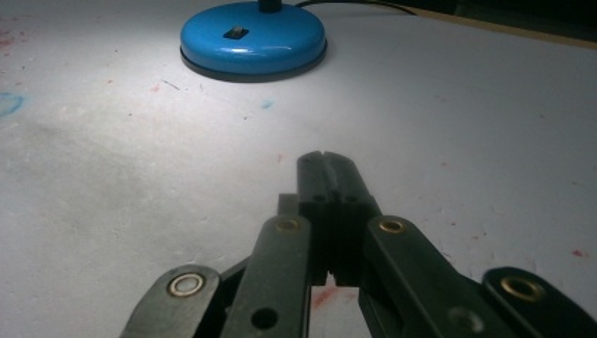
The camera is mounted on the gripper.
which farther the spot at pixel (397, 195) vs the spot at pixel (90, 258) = the spot at pixel (397, 195)
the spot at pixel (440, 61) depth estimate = 29.0 centimeters
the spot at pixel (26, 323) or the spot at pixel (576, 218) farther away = the spot at pixel (576, 218)
